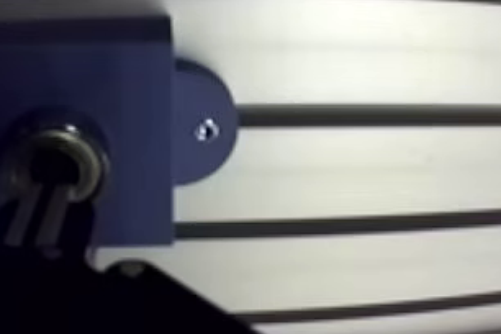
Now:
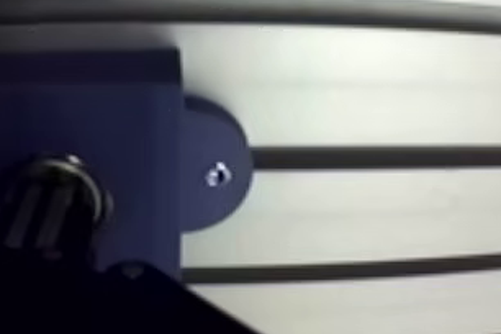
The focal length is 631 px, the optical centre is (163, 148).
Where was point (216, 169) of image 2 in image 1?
[205, 126]
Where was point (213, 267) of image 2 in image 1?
[204, 221]
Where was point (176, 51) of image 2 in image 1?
[167, 18]
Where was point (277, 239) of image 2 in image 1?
[263, 194]
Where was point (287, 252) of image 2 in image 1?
[273, 207]
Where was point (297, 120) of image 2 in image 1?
[278, 80]
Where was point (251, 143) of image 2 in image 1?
[236, 102]
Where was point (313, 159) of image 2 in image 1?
[294, 118]
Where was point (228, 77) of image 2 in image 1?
[214, 41]
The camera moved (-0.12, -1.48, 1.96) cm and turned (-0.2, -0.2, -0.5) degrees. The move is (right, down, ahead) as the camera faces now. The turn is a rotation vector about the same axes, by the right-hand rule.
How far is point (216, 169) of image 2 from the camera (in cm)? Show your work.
Match in image 1: (205, 126)
Lens distortion: small
Corrected for the turn = (205, 126) rotated by (0.2, 0.2, 0.5) degrees = (207, 124)
Parallax in y = 124 − 169 = -45 px
Pixels from centre = 124 − 148 = -24 px
Depth = (focal length × move down − pixels from centre × move ahead) ÷ parallax = (631 × (-1.48) − (-24) × 1.96) ÷ (-45) = (-933.88 − (-47.04)) ÷ (-45) = -886.84 ÷ (-45) = 19.7 cm
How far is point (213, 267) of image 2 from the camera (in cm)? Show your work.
Match in image 1: (204, 221)
Lens distortion: small
Corrected for the turn = (204, 221) rotated by (0.2, 0.2, 0.5) degrees = (206, 219)
Parallax in y = 219 − 267 = -48 px
Pixels from centre = 219 − 148 = 71 px
Depth = (focal length × move down − pixels from centre × move ahead) ÷ parallax = (631 × (-1.48) − 71 × 1.96) ÷ (-48) = (-933.88 − 139.16) ÷ (-48) = -1073.04 ÷ (-48) = 22.4 cm
